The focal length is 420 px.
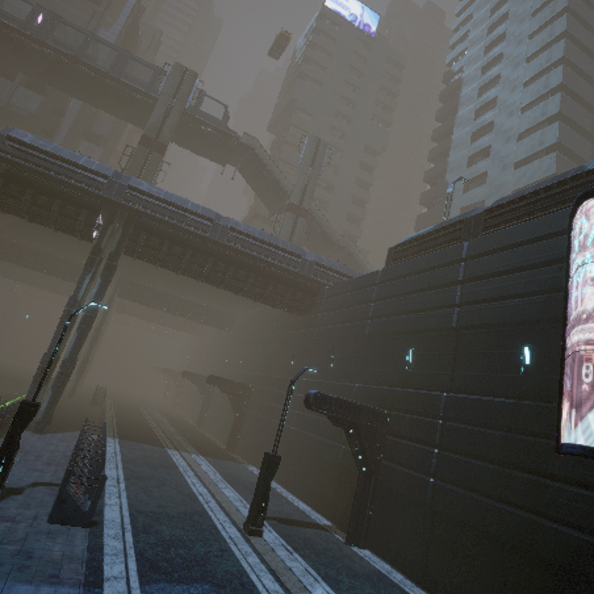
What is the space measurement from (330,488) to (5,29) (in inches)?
1662

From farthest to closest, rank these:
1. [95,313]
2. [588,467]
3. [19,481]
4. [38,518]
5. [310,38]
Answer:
[310,38] → [95,313] → [19,481] → [38,518] → [588,467]

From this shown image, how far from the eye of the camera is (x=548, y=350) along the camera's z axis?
39.2 feet

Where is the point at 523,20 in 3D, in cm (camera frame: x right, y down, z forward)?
(2332, -2851, 4022)

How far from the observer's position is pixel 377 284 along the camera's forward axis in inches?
855

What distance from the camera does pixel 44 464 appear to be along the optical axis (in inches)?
647

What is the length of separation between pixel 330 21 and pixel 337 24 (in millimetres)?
1120

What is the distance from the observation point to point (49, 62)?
117ft

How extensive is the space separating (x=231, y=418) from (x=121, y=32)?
4833 centimetres

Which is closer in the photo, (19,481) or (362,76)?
(19,481)

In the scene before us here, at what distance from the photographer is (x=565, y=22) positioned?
114 feet

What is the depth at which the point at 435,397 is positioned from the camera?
599 inches

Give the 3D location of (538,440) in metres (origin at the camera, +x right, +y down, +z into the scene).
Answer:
(6.46, 3.79, 11.24)

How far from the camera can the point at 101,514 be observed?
42.1 feet

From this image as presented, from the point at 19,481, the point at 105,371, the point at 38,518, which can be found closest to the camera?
the point at 38,518

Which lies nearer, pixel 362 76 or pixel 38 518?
pixel 38 518

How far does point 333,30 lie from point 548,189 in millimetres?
62586

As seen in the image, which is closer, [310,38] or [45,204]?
[45,204]

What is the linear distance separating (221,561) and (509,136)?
3968cm

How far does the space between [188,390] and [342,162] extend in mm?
38480

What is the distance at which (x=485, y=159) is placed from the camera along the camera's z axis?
128ft

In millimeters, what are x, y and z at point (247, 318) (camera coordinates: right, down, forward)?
(-4794, 1949, 42269)

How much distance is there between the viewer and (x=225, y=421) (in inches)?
1498
